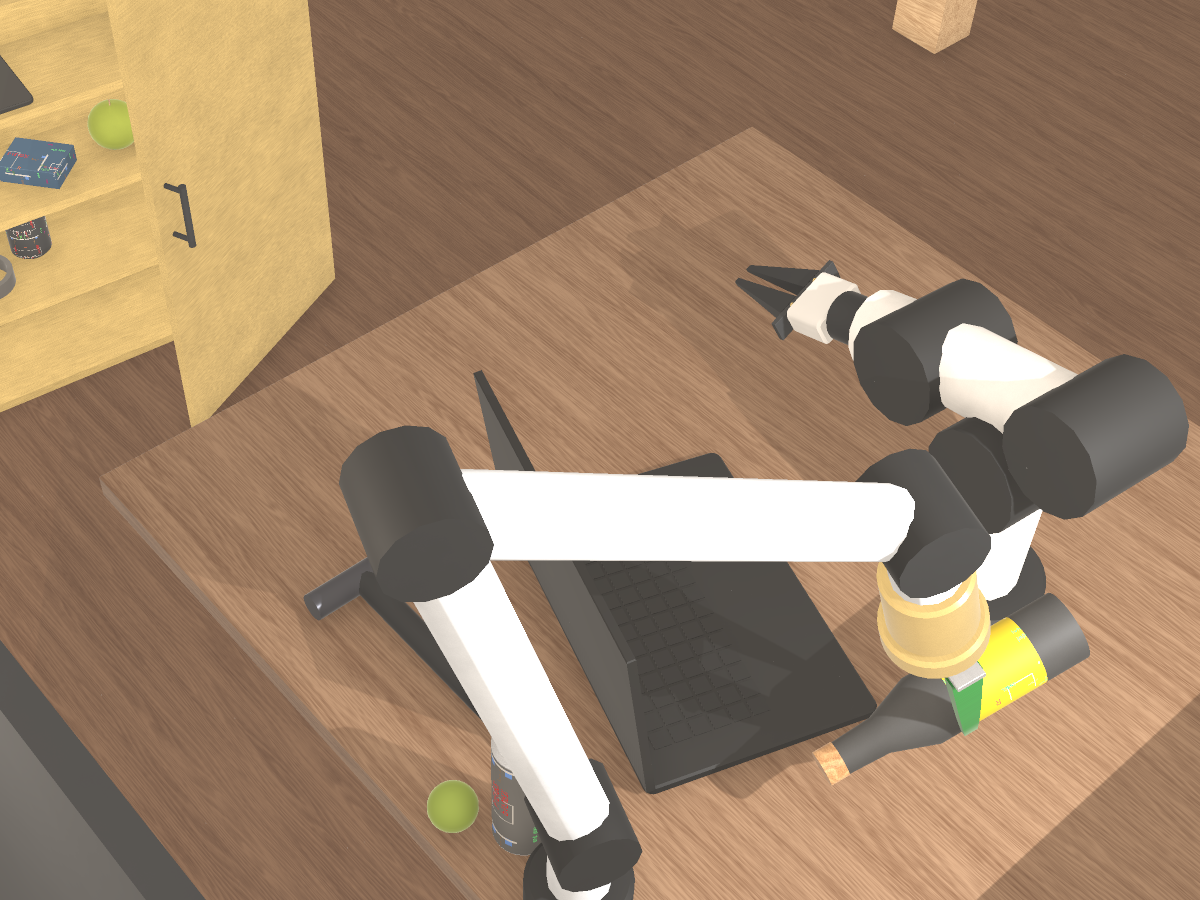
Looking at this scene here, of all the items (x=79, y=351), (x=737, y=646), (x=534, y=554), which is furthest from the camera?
(x=79, y=351)

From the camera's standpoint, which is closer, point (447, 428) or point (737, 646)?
point (737, 646)

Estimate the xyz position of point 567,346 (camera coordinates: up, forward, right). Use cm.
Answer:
(11.0, 179.9, -3.5)

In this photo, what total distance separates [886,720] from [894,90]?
2.32 meters

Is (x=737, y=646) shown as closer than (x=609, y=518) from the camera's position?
No

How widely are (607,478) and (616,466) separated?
689mm

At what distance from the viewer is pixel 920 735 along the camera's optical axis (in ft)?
4.38

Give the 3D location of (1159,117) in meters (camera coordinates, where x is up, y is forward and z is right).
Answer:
(0.667, 3.398, 1.122)

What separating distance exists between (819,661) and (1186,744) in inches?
12.89

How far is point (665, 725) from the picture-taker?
1.47 m

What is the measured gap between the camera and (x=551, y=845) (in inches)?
49.35

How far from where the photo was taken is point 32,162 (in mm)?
2550

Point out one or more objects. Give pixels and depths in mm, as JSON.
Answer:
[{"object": "ball", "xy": [452, 806], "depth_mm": 1372}]

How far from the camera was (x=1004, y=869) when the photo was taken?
1398 millimetres

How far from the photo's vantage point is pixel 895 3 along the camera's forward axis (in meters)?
3.64

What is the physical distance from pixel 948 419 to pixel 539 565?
1.599 feet

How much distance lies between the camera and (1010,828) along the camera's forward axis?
1.43 m

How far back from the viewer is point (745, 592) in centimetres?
156.9
